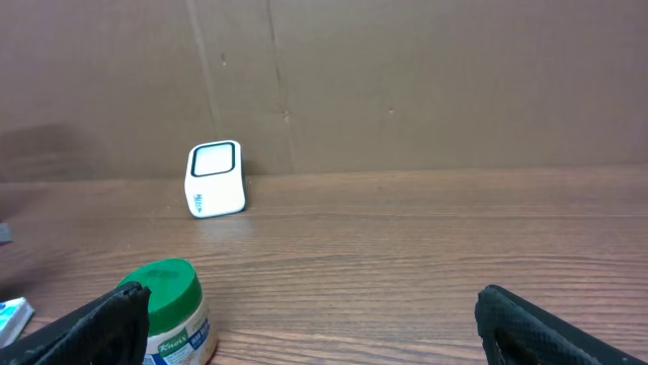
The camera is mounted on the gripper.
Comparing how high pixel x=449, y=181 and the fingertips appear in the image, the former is higher.
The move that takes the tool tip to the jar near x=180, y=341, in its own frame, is 11 cm left, 15 cm down and 11 cm forward.
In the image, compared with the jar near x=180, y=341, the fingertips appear higher.
